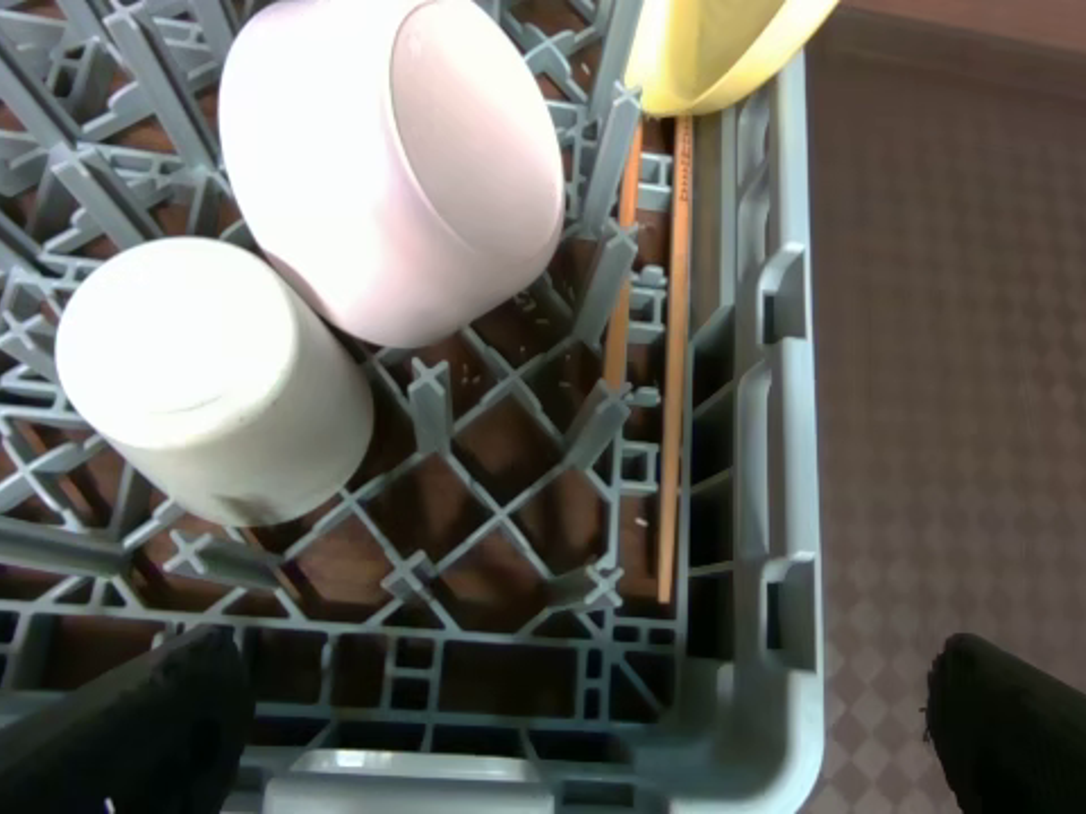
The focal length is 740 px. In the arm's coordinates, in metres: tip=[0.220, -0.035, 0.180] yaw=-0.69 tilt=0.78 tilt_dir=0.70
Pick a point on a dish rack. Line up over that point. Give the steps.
Dish rack: pixel (471, 654)
Where the gripper would land: (496, 652)
Offset right in the picture ≈ -0.009 m
Offset up in the picture ≈ -0.001 m
Picture right, in the arm's axes = (cos(yaw), sin(yaw)) = (cos(-0.69), sin(-0.69)) = (0.771, -0.637)
Picture up, in the arm's axes = (-sin(yaw), cos(yaw)) = (0.637, 0.771)
Move = offset right × picture right + offset up × picture up = -0.009 × (0.771, -0.637) + (-0.001) × (0.637, 0.771) = (-0.008, 0.005) m
New position = tip + move = (0.220, -0.035) + (-0.008, 0.005) = (0.212, -0.030) m
Length of the move = √((-0.008)² + 0.005²) = 0.009 m
Lined up to begin with (within 0.02 m)? 0.009 < 0.02, so yes
